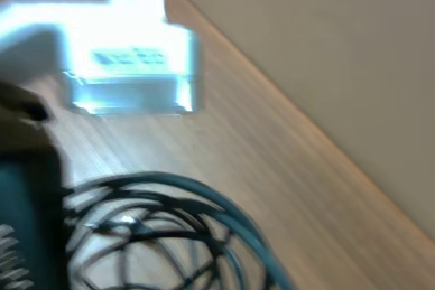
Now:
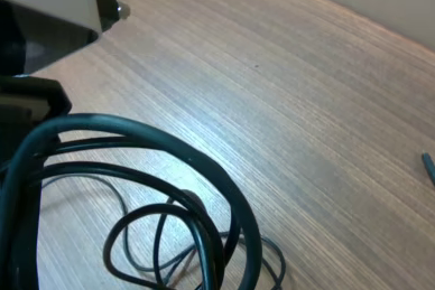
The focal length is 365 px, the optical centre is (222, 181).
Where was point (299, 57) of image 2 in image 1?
[242, 136]
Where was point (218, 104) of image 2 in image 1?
[152, 160]
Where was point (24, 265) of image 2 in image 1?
moved
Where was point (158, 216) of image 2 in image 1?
hidden
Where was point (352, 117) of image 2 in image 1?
[279, 209]
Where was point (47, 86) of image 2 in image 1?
moved
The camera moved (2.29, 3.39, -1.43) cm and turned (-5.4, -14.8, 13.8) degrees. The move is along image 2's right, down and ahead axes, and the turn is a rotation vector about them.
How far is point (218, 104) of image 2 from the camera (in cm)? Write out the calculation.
Match in image 1: (152, 160)
Lens distortion: small
Corrected for the turn = (152, 160) rotated by (5.4, 14.8, -13.8) degrees = (239, 132)
Parallax in y = 132 - 104 = 28 px
Pixels from centre = 132 - 181 = -49 px
Depth = (focal length * move down - pixels from centre * move ahead) / parallax = (365 * 3.39 - (-49) * (-1.43)) / 28 = (1237.35 - 70.07) / 28 = 1167.28 / 28 = 41.7 cm
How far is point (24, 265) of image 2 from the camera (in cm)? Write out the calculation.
Match in image 1: it moved, so can't triangulate
Depth ~ 11.8 cm
